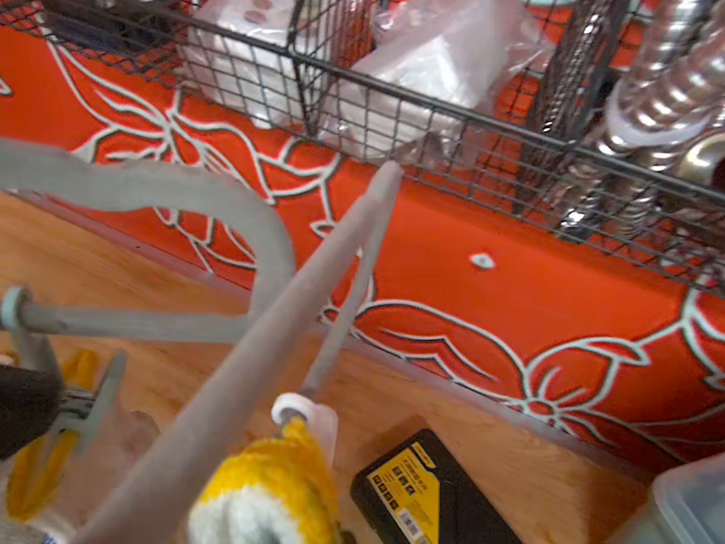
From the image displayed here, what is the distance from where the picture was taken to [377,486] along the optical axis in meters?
0.370

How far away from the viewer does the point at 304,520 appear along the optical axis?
0.265 ft

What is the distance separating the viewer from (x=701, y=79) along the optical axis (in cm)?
14.1

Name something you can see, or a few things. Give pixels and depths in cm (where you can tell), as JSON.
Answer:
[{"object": "pale plastic clip", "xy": [326, 425]}, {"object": "yellow-cuffed knit glove", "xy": [250, 524], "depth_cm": 8.3}]

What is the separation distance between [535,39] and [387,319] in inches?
11.20

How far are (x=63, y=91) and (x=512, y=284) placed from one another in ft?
1.599

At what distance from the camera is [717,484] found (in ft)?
1.001

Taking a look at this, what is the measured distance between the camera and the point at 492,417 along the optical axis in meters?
0.473

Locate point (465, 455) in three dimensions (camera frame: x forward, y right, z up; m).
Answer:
(0.437, 0.094, -0.160)

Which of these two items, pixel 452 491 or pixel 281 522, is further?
pixel 452 491

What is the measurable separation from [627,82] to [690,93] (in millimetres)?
24

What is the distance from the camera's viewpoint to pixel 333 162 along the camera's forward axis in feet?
1.368

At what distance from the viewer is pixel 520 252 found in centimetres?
41.0

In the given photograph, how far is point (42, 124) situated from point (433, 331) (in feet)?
1.602

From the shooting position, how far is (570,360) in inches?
17.78

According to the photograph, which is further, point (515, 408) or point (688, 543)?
point (515, 408)

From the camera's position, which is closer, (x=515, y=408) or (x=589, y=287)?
(x=589, y=287)

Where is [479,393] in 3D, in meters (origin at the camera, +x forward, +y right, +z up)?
(0.500, 0.120, -0.121)
